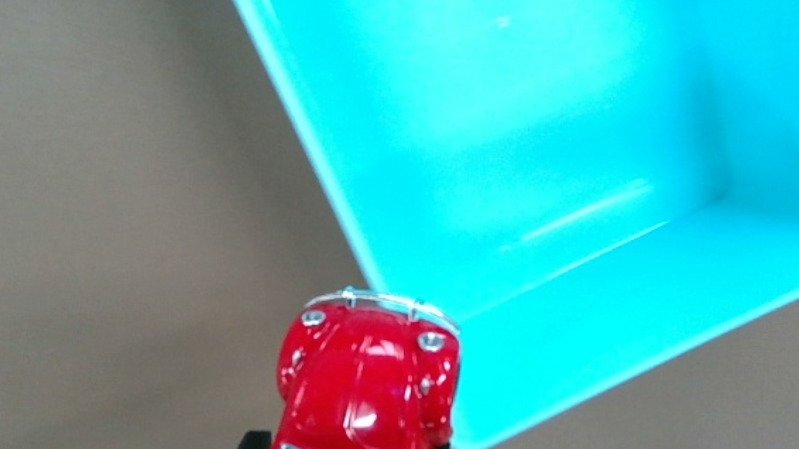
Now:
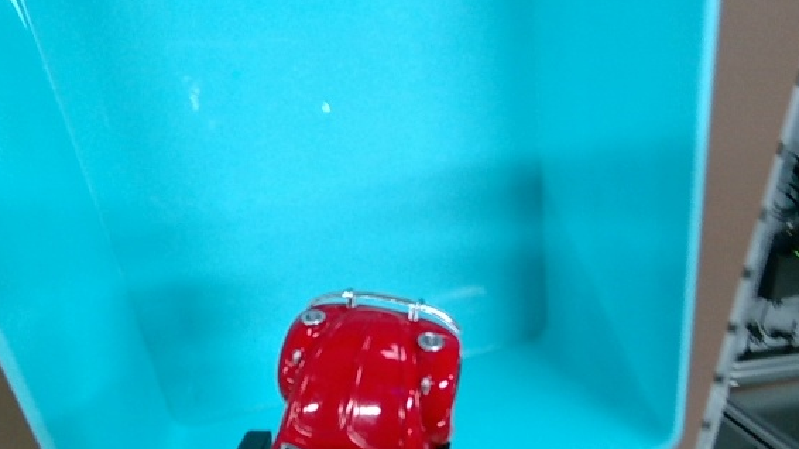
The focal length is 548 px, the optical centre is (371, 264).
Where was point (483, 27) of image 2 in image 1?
out of view
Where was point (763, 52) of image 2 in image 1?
out of view
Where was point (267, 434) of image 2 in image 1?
on the gripper
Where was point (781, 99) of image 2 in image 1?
out of view
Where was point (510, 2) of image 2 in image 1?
out of view
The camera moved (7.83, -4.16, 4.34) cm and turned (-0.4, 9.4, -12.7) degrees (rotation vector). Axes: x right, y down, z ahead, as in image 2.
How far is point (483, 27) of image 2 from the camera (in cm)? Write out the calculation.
In image 1: out of view, so can't triangulate
Depth by eye: about 26.3 cm
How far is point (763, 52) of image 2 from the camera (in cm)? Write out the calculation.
In image 1: out of view, so can't triangulate
Depth by eye: about 31.0 cm
